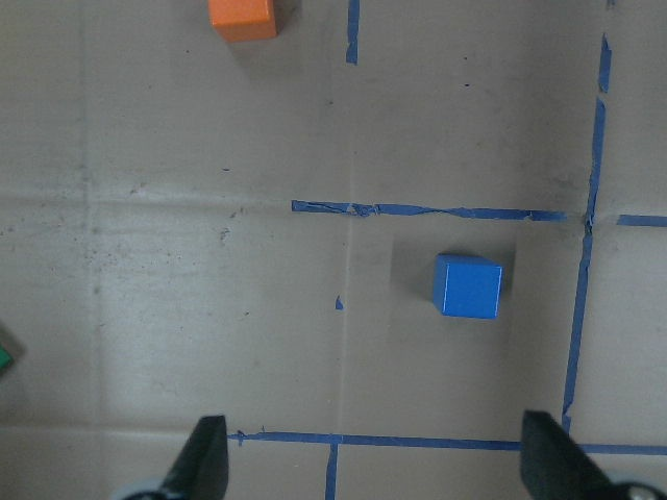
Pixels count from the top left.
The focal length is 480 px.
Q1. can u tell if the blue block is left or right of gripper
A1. Right.

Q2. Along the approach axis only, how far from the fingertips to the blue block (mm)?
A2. Around 270mm.

